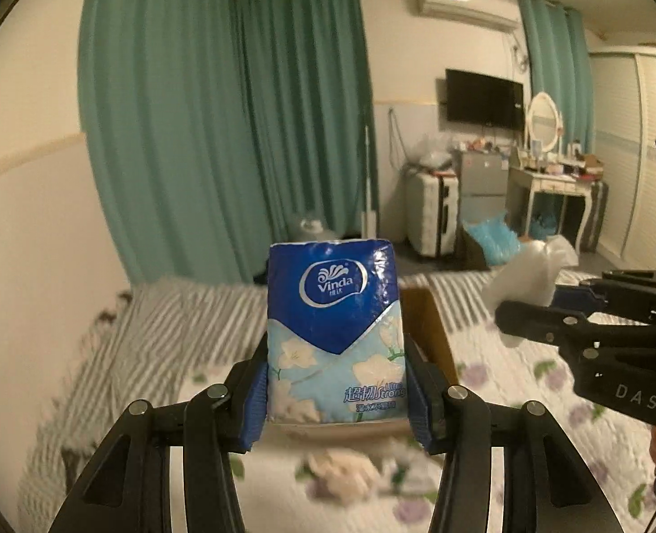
**Report the point-to-point distance between the tissue pack at [333, 331] and the quilt at [522, 377]. (in centimetres) Return JSON.**
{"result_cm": 38.9}

**How far does the camera sit from the cardboard box at [423, 326], in centimetres? Return JSON.**
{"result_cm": 39.1}

**How much is the distance from point [278, 475] to the cardboard box at [423, 326], in centimetres? Return JSON.**
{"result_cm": 29.3}

**Work out whether the quilt at [522, 377] or the tissue pack at [333, 331] is the more distant one. Return JSON.**
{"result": "quilt"}

**hey which is further back, point [467, 82] or point [386, 449]
Return JSON.**
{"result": "point [467, 82]"}

**At what distance from the camera does point [334, 153] appear, in centimetres? Return JSON.**
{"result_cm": 196.5}

**Find the distance between point [300, 442] and the camera. (in centimetres) Return JSON.**
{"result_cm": 30.8}

